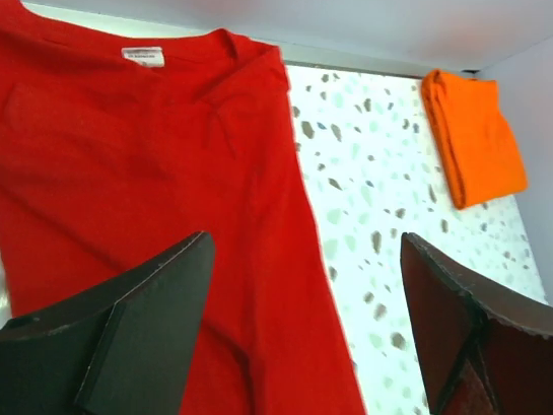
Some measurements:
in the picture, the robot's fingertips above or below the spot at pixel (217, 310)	above
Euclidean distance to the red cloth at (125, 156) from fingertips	17.7 centimetres
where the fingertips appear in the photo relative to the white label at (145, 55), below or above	below
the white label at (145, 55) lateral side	left
